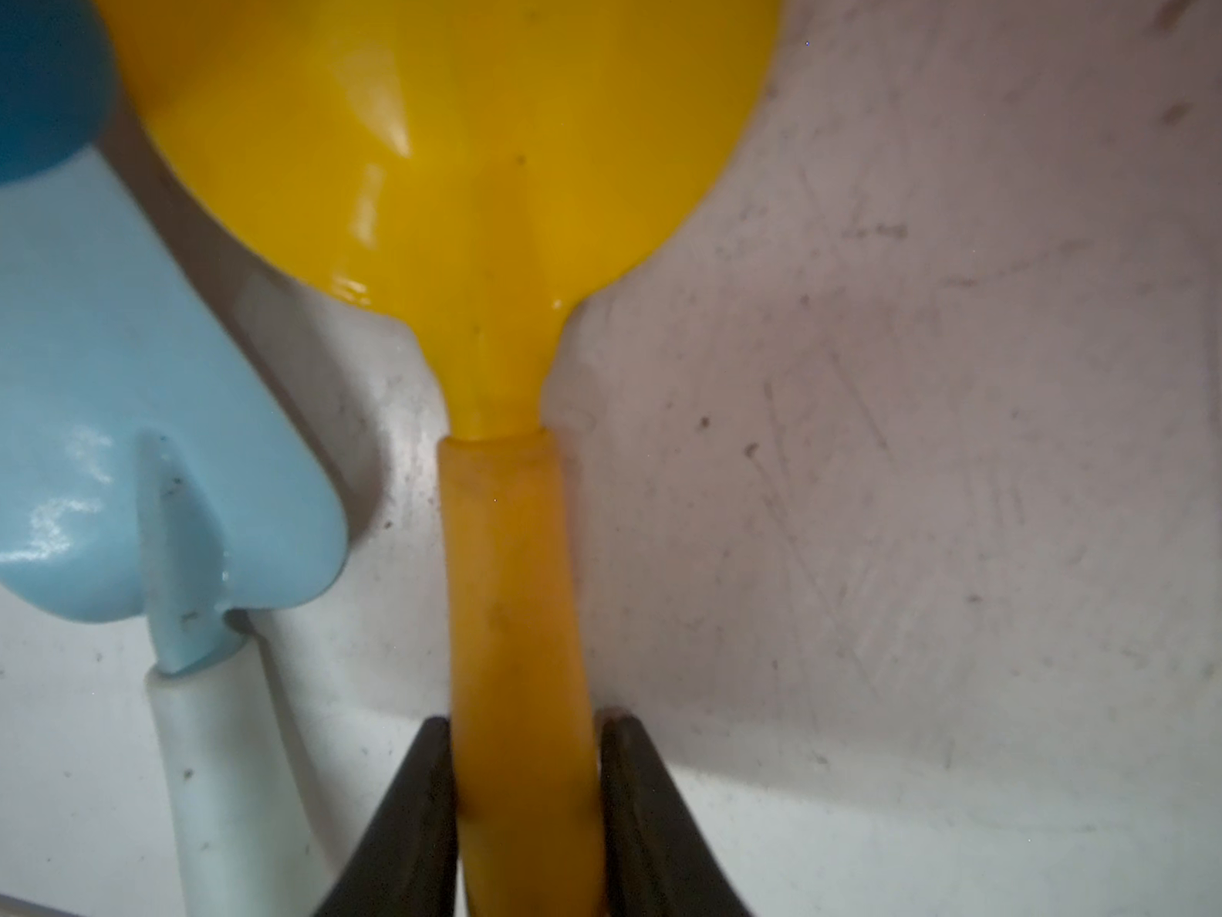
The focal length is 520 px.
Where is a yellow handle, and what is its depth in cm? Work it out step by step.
Pixel: (523, 709)
Opposite edges: (452, 682), (584, 672)
Size in the image = sqrt((584 - 452)**2 + (682 - 672)**2) = 132 px
True size ~ 1.8 cm
Depth = focal length * true size / size in the image = 520 * 1.8 / 132 = 7.1 cm
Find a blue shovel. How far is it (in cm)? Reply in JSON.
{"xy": [127, 481], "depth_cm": 8.5}
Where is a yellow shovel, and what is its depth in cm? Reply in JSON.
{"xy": [456, 153], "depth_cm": 6.0}
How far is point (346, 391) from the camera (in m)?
0.084
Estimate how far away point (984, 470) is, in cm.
7.5
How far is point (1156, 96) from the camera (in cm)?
5.8
